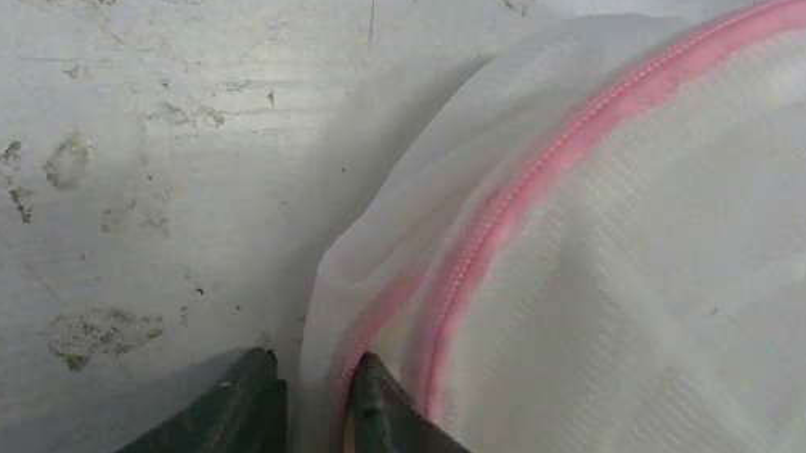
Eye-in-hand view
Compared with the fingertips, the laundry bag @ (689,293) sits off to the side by 8.1 centimeters right.
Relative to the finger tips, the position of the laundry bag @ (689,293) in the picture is higher.
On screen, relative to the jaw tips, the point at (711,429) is lower.
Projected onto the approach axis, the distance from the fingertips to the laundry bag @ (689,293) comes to 1.3 centimeters.
